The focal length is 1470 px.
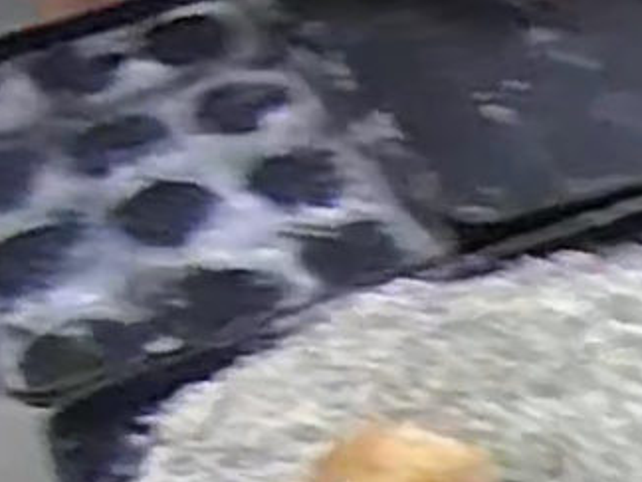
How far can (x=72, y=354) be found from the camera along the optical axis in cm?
115.4

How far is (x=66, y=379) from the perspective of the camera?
1115 mm

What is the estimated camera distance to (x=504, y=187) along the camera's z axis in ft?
4.24

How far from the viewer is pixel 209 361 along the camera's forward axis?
1125 millimetres

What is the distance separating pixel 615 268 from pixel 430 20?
0.46m

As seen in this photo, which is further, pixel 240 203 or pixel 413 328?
pixel 240 203

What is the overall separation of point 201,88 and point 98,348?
0.37 metres

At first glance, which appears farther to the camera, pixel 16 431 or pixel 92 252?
pixel 16 431

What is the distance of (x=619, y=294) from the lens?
44.04 inches

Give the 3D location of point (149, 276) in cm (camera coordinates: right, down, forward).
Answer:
(-14.3, 3.0, 123.4)

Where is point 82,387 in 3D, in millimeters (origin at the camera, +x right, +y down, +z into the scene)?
(-180, 110, 1106)

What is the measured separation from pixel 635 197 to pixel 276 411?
1.206ft

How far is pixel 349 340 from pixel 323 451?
0.397 ft

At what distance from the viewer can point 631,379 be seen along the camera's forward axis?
1.04 meters

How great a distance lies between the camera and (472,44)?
1483 mm

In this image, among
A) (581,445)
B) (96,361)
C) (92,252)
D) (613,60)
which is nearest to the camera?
(581,445)

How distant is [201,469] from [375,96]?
48.9cm

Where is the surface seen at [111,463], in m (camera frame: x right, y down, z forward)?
(-0.151, 0.160, 1.057)

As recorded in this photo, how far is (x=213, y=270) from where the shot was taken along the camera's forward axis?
48.34 inches

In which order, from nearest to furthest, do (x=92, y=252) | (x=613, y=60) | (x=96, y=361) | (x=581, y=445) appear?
(x=581, y=445) < (x=96, y=361) < (x=92, y=252) < (x=613, y=60)

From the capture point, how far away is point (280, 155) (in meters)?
1.35

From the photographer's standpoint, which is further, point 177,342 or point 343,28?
point 343,28

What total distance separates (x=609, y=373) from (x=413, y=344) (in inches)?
5.84
